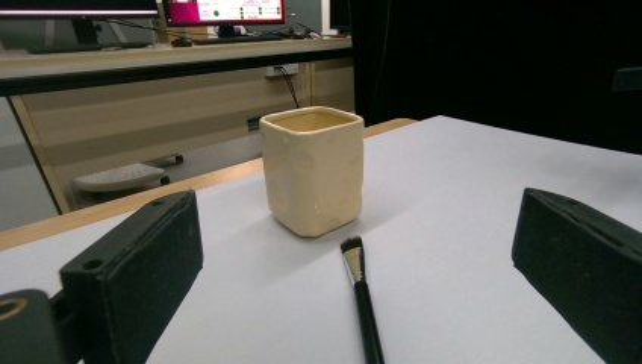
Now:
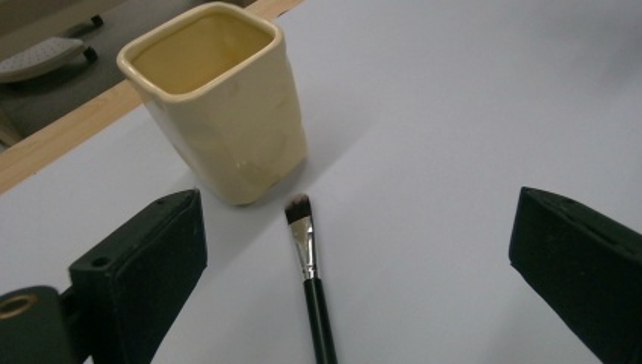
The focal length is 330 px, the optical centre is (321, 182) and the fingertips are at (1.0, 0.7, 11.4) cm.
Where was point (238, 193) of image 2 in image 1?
[307, 224]
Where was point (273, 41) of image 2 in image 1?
[357, 120]
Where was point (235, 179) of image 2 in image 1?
[309, 209]
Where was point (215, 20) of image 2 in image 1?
[316, 116]
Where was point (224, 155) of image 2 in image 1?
[310, 182]
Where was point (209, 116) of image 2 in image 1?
[313, 150]
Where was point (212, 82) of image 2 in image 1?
[320, 130]
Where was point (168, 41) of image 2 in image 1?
[287, 120]
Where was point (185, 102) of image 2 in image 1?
[303, 135]
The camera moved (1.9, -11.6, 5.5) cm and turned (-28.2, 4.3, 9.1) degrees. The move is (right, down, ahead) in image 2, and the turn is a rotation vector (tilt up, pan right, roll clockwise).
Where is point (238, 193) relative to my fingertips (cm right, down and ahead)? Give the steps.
Same point in image 1: (307, 224)
Lens distortion: small
Corrected for the turn = (307, 224) rotated by (28.2, -4.3, -9.1) degrees = (274, 60)
Disparity in y = 60 - 193 = -133 px
Pixels from centre = 60 - 182 = -122 px
Depth = (focal length * move down - pixels from centre * move ahead) / disparity = (330 * (-11.6) - (-122) * 5.5) / (-133) = (-3828 - (-671)) / (-133) = -3157 / (-133) = 23.7 cm
Right of the camera = (x - centre x) * depth / focal length = (238 - 321) * 23.7 / 330 = -6.0 cm
Down from the camera = (y - centre y) * depth / focal length = (193 - 182) * 23.7 / 330 = 0.8 cm
From the fingertips = (right, down, depth) - fingertips = (-6.0, 0.8, 23.7) - (1.0, 0.7, 11.4) = (-7.0, 0.1, 12.3) cm
Between the fingers? no
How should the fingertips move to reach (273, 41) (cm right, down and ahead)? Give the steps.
Same point in image 1: (357, 120)
Lens distortion: small
Corrected for the turn = (357, 120) rotated by (28.2, -4.3, -9.1) degrees = (310, -87)
Disparity in y = -87 - 41 = -128 px
Pixels from centre = -87 - 182 = -269 px
Depth = (focal length * move down - pixels from centre * move ahead) / disparity = (330 * (-11.6) - (-269) * 5.5) / (-128) = (-3828 - (-1479.5)) / (-128) = -2348.5 / (-128) = 18.3 cm
Right of the camera = (x - centre x) * depth / focal length = (273 - 321) * 18.3 / 330 = -2.7 cm
Down from the camera = (y - centre y) * depth / focal length = (41 - 182) * 18.3 / 330 = -7.8 cm
From the fingertips = (right, down, depth) - fingertips = (-2.7, -7.8, 18.3) - (1.0, 0.7, 11.4) = (-3.7, -8.5, 6.9) cm
Between the fingers? no
